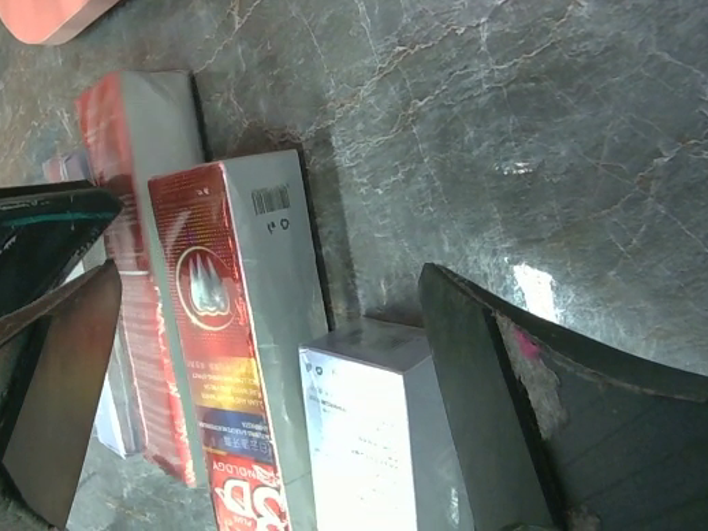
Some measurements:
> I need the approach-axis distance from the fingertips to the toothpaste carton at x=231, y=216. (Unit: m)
0.042 m
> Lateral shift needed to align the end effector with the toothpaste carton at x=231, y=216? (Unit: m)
0.014 m left
